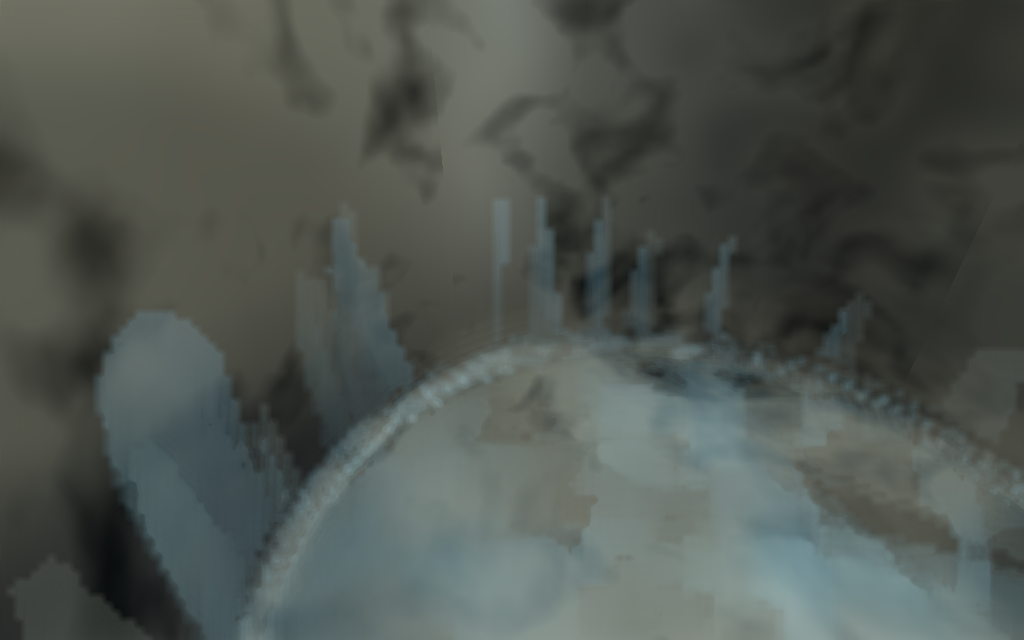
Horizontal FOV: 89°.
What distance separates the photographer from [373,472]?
0.158 metres

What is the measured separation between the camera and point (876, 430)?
168mm

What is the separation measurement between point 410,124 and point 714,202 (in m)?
0.102

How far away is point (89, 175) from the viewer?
0.079 meters

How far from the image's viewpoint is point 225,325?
0.364 feet

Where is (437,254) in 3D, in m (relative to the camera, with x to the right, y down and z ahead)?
(-0.024, -0.021, 0.167)

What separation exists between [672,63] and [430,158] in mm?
78

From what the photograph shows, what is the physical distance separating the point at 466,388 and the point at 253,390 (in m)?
0.081

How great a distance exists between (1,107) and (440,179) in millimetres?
101

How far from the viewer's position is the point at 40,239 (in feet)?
0.233

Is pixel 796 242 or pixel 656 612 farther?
pixel 796 242

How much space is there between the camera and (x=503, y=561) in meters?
0.133

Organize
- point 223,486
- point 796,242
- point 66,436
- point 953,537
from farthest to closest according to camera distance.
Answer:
point 796,242, point 953,537, point 223,486, point 66,436

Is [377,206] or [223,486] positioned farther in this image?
[377,206]

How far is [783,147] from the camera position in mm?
162

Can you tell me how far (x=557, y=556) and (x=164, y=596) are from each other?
0.276ft

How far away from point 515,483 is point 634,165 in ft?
0.355

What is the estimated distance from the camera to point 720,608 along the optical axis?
121 mm

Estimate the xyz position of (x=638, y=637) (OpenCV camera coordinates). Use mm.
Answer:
(28, 70, 116)

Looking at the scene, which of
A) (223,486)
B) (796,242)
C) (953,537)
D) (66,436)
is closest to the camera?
(66,436)

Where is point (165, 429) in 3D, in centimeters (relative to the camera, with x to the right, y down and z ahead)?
(-6.3, 2.0, 9.5)

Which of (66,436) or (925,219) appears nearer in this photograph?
(66,436)

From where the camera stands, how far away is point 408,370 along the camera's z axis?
17.7cm
